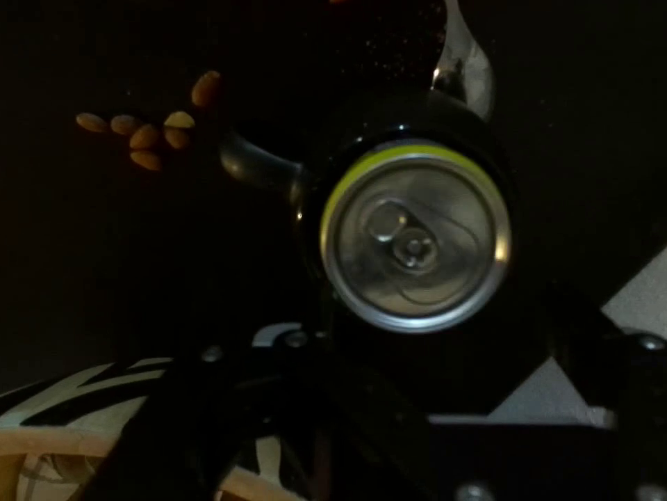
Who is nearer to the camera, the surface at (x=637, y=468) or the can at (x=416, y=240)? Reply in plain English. I'd say the surface at (x=637, y=468).
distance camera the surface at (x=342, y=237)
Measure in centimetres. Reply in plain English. Close to 20 centimetres.
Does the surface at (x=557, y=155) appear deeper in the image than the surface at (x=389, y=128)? Yes
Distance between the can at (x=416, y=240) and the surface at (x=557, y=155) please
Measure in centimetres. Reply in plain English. It comes to 14 centimetres.
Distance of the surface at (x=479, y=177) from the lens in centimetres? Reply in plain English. Around 19 centimetres.
